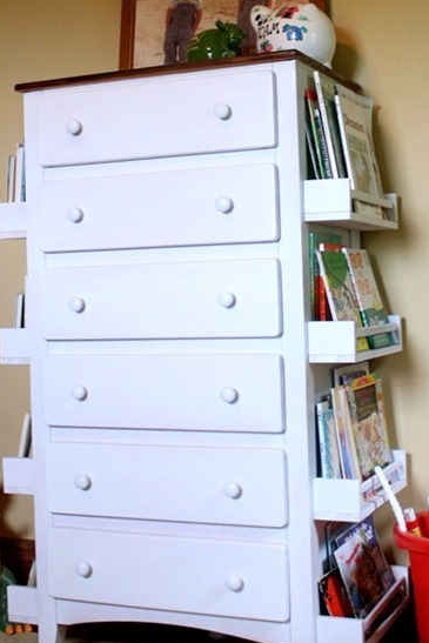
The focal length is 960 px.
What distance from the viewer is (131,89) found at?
79.1 inches

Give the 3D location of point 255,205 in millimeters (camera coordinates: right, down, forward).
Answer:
(81, -230, 1894)

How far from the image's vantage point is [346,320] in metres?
1.95

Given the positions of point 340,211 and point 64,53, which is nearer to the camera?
point 340,211

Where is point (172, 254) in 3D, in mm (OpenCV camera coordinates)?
(-88, -140, 2000)

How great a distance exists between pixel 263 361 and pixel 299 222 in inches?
11.1

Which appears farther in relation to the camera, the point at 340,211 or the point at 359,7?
the point at 359,7

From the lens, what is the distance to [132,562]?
2059mm

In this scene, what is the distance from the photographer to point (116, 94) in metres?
2.02

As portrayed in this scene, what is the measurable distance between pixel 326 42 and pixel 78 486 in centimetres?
111

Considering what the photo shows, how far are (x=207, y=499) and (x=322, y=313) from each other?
45 centimetres

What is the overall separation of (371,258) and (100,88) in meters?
0.76

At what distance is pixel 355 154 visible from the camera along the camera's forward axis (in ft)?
6.63

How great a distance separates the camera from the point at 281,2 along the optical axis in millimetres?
2311

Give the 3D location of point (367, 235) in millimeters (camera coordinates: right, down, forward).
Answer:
(368, -207, 2302)

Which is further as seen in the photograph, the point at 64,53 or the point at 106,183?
the point at 64,53

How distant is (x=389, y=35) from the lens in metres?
2.24

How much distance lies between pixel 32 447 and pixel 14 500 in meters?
0.58

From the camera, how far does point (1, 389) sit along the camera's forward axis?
9.00ft

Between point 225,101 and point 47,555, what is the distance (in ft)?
3.48

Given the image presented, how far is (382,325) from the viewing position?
2119 millimetres
